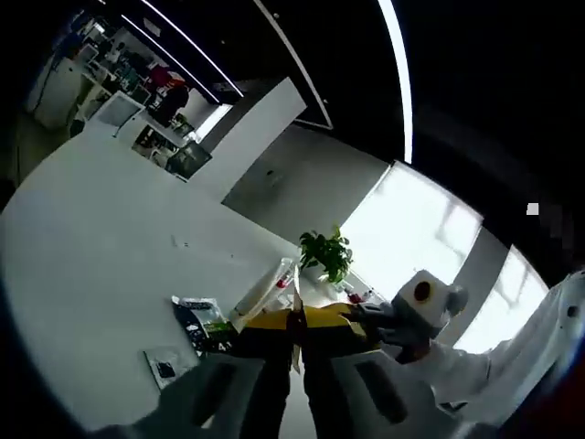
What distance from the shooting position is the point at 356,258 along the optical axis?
2.544m

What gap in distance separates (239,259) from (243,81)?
4789mm

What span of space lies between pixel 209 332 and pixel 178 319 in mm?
60

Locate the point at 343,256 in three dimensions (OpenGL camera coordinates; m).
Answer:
(0.296, -0.229, -1.179)

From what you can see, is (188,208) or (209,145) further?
(209,145)

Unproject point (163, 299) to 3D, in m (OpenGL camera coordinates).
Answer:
(-0.231, -0.138, -0.257)

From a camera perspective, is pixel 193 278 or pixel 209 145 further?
pixel 209 145

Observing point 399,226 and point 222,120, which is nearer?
point 399,226

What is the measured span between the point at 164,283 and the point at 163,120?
3190mm

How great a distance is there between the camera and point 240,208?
11.736 ft

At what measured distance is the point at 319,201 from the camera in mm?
3008

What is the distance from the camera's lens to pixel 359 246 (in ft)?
8.469

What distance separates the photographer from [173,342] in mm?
200

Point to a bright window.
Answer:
(417, 233)

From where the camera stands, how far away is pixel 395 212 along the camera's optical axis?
2.519 meters

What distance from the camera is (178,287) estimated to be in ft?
1.036

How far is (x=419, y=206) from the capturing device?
93.97 inches

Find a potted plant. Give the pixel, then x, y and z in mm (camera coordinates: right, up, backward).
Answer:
(324, 254), at (164, -203, -1117)

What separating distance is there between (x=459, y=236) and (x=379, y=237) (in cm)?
123.3
